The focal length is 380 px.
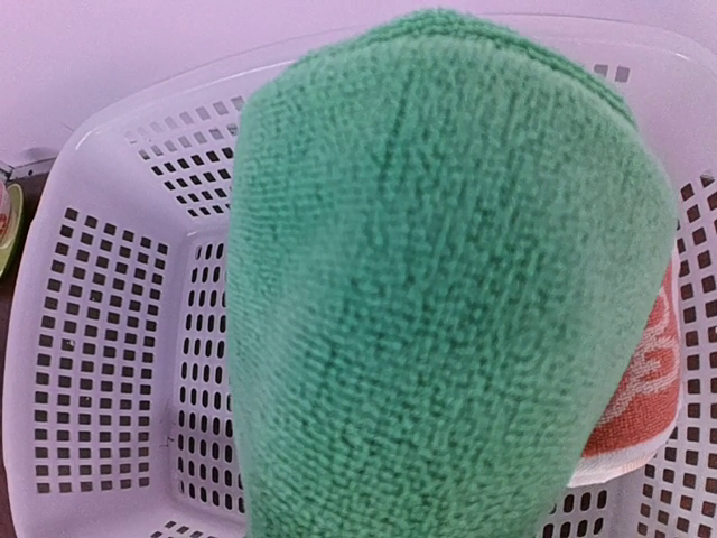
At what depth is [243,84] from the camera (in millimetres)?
148

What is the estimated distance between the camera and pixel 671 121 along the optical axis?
11.8 cm

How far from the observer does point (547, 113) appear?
44 mm

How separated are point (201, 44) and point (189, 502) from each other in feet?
0.962

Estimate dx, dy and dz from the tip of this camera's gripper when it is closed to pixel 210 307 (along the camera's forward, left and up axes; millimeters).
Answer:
(138, 101, 28)

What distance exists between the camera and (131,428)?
0.620 feet

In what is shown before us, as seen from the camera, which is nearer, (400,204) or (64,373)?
(400,204)

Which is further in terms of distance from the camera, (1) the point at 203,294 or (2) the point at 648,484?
(1) the point at 203,294

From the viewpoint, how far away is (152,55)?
0.666 feet

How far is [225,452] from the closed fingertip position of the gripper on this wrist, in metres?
0.151

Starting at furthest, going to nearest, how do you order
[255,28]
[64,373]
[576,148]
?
[255,28] > [64,373] > [576,148]

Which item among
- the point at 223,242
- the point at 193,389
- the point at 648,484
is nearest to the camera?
the point at 648,484

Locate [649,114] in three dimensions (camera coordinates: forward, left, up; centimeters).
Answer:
(12.5, -12.5, 6.7)

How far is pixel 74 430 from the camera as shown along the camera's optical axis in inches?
6.12

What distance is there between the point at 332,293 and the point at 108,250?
0.661 ft

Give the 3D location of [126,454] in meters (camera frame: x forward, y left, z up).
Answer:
(0.181, 0.146, -0.115)

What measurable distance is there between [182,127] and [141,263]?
0.093 meters

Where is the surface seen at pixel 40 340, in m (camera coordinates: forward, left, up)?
(0.148, 0.171, -0.039)

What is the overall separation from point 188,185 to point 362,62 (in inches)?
7.44

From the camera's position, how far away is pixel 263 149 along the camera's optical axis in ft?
0.201

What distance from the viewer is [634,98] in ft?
0.406

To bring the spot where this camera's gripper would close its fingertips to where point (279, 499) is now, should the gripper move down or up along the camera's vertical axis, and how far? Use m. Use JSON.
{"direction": "up", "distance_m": 0.016}

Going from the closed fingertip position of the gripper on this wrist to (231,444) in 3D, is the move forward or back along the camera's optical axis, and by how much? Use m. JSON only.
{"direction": "forward", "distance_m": 0.109}

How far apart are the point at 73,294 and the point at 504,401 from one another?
0.715ft

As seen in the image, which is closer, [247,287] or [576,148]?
[576,148]

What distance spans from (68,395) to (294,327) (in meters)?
0.193

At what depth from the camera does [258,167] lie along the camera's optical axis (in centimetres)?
6.2
